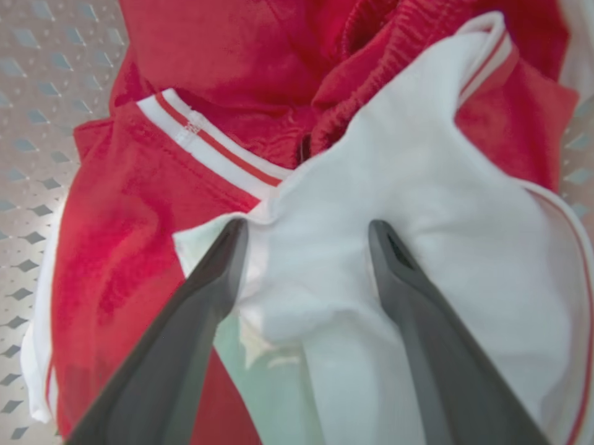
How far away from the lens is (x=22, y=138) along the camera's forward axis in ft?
0.350

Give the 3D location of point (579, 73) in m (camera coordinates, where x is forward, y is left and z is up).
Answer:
(0.095, -0.096, 0.050)

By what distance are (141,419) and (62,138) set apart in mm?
118

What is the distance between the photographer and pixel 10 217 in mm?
110

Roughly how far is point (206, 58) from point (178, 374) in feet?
0.342

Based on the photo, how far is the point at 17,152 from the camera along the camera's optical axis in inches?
4.17

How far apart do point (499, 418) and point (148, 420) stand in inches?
2.43

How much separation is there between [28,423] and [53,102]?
0.132 meters

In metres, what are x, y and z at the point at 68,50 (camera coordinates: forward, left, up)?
(0.110, 0.087, 0.066)

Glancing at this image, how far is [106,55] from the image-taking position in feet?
0.406

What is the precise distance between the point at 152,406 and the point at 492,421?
61mm

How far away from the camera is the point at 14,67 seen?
0.316 feet

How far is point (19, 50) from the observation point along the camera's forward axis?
96mm

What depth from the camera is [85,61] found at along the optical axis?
0.117 metres

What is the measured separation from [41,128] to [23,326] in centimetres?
8.2

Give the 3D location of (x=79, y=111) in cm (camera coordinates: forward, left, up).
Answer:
(12.3, 9.1, 4.6)

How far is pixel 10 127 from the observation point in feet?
0.333

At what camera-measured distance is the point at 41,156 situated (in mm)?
115
